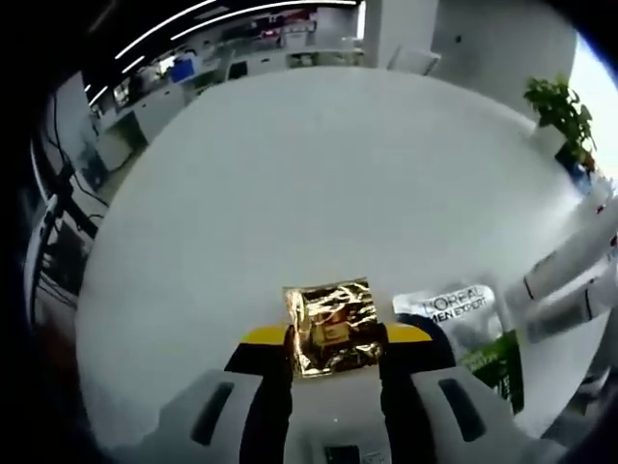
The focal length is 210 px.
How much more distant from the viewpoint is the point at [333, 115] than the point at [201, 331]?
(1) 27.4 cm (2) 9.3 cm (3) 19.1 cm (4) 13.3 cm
(3)

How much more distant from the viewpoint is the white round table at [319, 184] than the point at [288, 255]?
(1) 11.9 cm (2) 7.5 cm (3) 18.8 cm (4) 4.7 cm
(4)

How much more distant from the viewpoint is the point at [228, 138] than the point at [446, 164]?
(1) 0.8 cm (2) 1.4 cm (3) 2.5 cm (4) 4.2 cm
(4)

